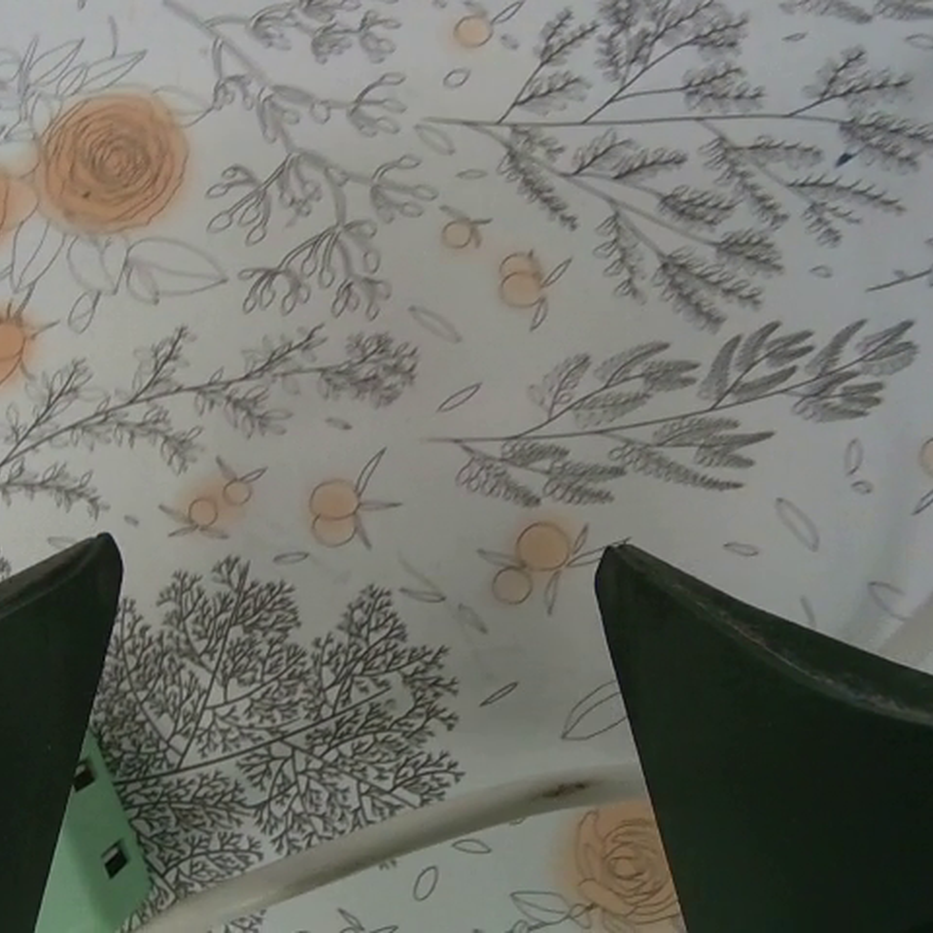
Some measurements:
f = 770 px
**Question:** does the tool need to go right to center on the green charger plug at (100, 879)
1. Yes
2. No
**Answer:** 2

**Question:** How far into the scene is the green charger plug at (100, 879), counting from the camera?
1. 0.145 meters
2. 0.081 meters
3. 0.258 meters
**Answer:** 1

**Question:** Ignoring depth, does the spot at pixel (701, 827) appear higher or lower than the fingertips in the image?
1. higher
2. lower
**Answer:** 2

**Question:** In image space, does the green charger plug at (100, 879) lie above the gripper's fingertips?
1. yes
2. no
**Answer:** 2

